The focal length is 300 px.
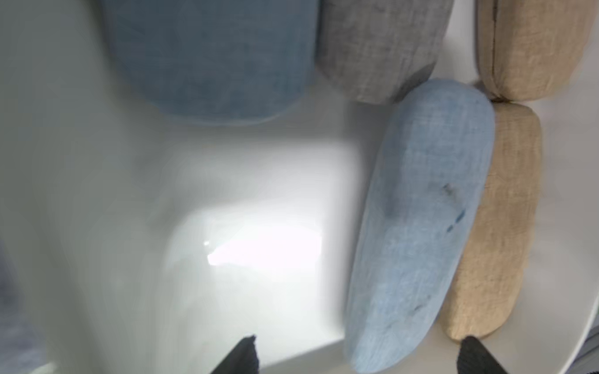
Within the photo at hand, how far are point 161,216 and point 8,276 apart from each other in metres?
0.04

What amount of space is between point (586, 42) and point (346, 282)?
6.94 inches

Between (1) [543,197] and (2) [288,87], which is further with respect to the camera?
(1) [543,197]

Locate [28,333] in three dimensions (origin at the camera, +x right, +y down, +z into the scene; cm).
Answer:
(-8.0, 4.1, 10.5)

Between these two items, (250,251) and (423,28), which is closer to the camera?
(423,28)

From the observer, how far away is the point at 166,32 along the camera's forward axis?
0.08 metres

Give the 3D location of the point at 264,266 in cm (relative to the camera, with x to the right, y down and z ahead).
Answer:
(-1.5, 3.6, 14.8)

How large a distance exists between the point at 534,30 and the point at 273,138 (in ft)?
0.41

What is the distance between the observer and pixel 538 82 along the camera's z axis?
5.08 inches

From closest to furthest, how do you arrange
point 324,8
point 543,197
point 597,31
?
point 324,8 → point 597,31 → point 543,197

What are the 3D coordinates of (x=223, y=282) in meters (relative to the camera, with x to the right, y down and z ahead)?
(-0.033, 0.041, 0.144)

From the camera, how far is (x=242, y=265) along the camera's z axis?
14.5 cm

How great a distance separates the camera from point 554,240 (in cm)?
15.1

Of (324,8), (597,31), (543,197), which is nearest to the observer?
(324,8)

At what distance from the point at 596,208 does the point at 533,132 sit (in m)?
0.05

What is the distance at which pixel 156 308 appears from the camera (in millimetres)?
139

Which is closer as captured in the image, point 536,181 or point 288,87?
point 288,87

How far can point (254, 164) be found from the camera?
130 mm

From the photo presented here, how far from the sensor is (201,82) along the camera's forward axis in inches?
3.62

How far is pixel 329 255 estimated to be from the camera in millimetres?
159

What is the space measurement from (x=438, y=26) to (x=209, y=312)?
150mm

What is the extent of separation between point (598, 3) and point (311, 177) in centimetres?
16.4

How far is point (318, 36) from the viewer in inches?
3.89
